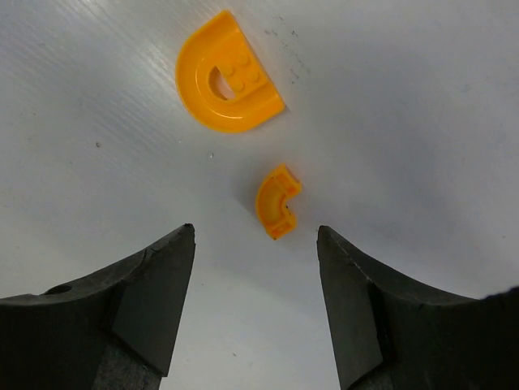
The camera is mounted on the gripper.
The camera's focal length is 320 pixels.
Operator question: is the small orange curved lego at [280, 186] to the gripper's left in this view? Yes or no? no
